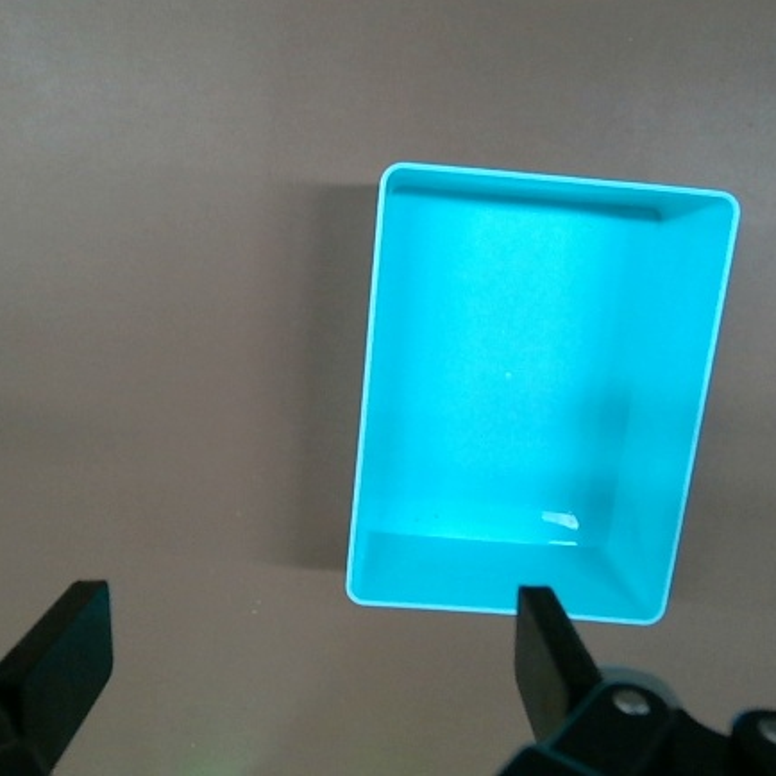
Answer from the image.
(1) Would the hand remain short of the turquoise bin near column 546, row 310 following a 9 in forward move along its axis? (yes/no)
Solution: Yes
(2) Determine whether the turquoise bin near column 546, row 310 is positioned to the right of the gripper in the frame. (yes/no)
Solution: Yes
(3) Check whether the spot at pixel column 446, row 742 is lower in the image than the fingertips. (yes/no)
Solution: Yes
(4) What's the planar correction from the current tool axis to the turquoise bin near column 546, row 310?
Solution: Right by 6.5 in, up by 1.8 in
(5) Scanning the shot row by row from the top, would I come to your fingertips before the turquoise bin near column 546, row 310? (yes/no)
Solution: No
